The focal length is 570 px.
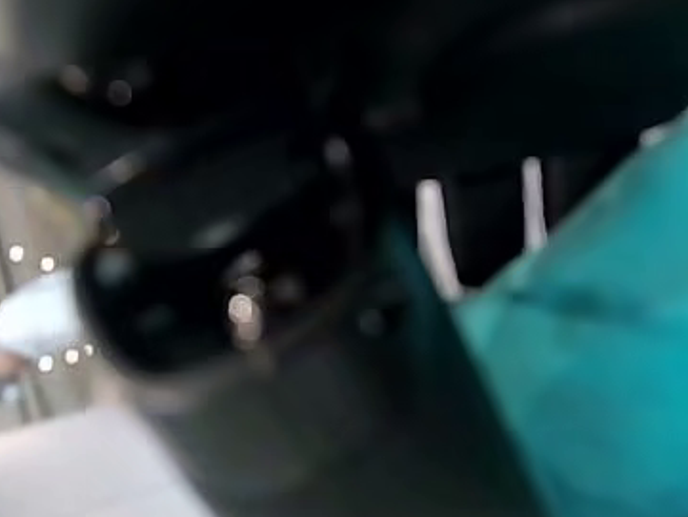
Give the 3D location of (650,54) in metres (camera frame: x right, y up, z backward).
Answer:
(0.031, 0.021, -0.061)

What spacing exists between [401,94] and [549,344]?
1.88 inches

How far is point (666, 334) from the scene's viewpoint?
0.285ft

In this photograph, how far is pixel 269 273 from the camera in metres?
0.060

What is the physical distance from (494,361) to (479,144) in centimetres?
3.7

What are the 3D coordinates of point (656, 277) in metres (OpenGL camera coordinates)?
(0.049, -0.003, -0.091)

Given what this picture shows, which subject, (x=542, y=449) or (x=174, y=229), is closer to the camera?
(x=174, y=229)

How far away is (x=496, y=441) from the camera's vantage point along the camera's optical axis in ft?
0.224

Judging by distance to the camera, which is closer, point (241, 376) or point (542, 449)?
point (241, 376)

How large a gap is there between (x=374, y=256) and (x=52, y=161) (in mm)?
36

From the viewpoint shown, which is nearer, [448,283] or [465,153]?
[465,153]

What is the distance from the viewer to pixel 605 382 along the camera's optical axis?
0.280 feet

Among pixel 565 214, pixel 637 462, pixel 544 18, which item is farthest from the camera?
pixel 565 214

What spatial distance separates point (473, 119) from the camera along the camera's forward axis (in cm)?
6.7

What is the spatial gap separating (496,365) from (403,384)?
0.035 m

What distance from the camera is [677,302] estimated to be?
0.088 meters

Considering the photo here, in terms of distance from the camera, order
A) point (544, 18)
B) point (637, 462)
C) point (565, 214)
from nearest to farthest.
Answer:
point (544, 18)
point (637, 462)
point (565, 214)

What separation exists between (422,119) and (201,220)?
2.8cm

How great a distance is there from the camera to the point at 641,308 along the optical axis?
89 mm

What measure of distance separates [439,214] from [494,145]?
49mm

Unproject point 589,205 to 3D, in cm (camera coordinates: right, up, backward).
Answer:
(4.3, 0.9, -10.2)

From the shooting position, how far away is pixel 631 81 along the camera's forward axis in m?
0.064

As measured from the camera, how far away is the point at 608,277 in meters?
0.092
